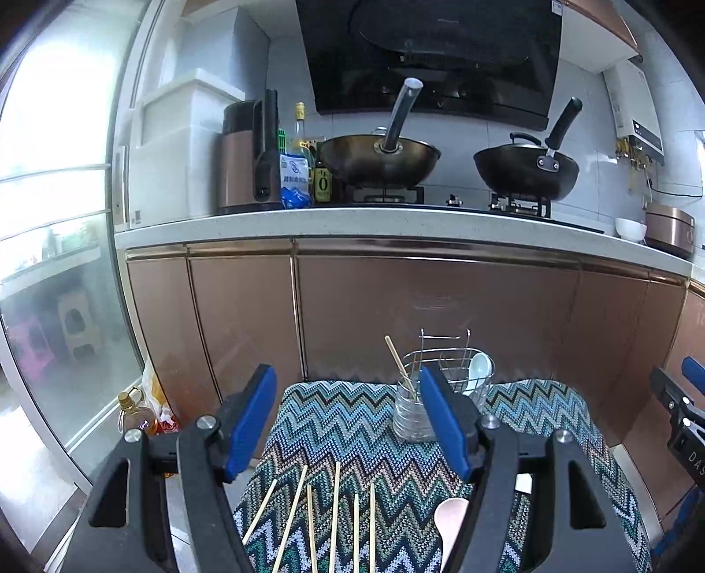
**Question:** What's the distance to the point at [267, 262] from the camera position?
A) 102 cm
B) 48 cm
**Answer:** B)

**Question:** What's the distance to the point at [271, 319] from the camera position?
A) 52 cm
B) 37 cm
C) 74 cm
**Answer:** A)

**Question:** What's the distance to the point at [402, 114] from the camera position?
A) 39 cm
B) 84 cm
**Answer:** A)

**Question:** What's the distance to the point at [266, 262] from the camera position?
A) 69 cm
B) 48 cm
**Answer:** B)

